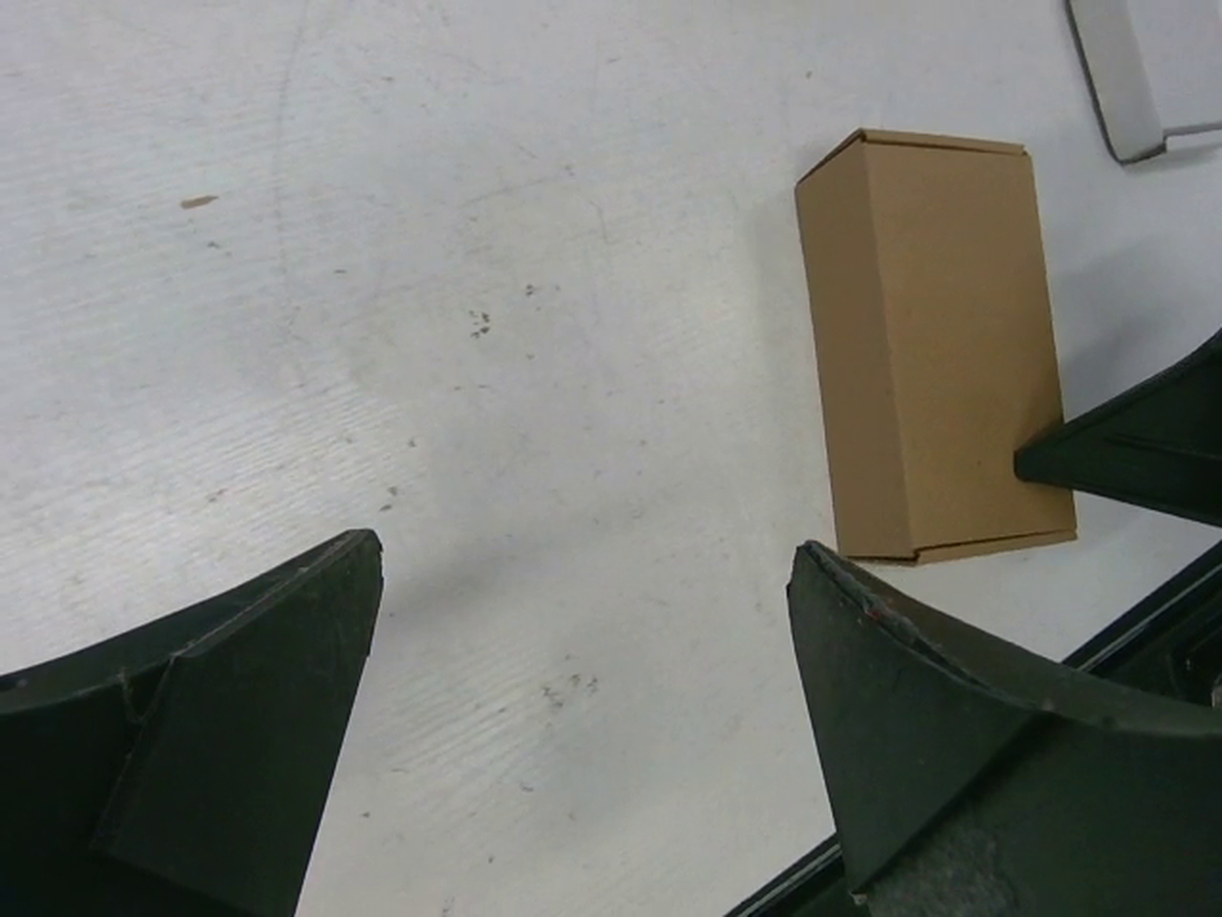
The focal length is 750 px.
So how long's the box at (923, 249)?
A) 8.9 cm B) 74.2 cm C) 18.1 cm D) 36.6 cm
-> C
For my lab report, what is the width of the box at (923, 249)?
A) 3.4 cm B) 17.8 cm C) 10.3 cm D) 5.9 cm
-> C
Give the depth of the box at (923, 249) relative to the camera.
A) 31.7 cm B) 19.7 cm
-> A
